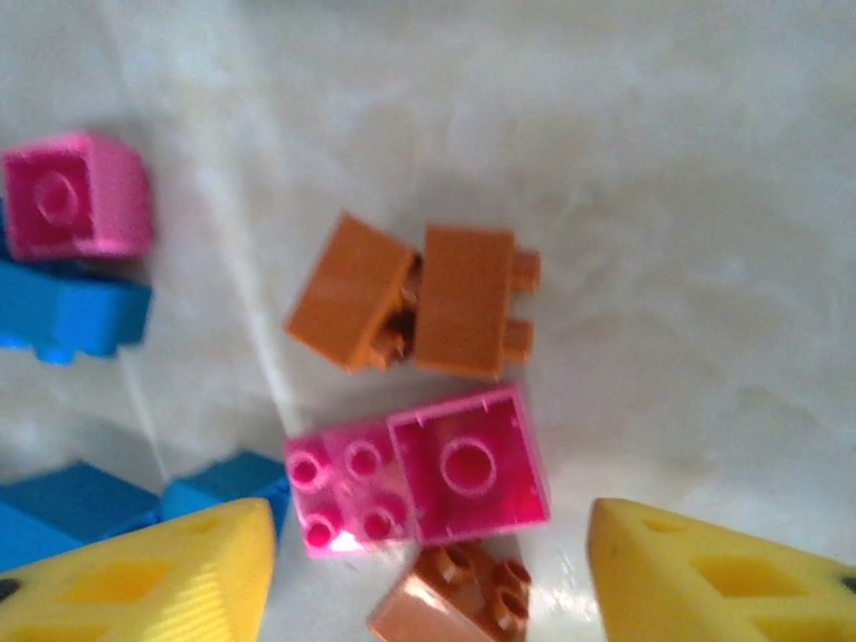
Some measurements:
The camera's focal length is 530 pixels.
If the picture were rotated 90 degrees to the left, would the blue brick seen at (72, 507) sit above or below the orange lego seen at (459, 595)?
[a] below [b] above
[a] below
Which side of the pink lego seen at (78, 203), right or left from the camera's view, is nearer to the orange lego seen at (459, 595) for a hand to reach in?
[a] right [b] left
[a] right
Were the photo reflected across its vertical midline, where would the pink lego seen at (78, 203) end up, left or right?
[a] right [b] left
[a] right
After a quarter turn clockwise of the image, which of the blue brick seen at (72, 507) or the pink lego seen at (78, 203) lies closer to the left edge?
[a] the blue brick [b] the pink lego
[a] the blue brick
